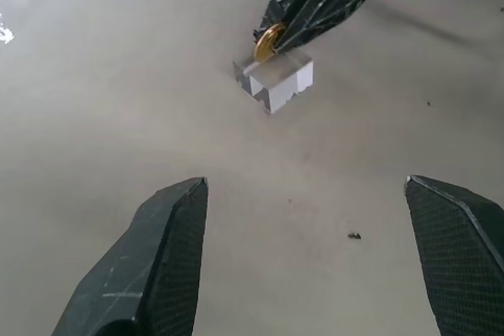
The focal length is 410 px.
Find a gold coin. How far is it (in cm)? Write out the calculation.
Position in the image: (263, 51)
Opposite edges: (260, 62), (275, 24)
Size in pixels = √((275 − 260)² + (62 − 24)²) = 41 px
True size ≈ 2.1 cm
Depth = focal length × true size ÷ size in pixels = 410 × 2.1 ÷ 41 = 21.0 cm
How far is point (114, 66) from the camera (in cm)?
21.6
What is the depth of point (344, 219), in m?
0.19
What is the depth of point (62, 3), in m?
0.23
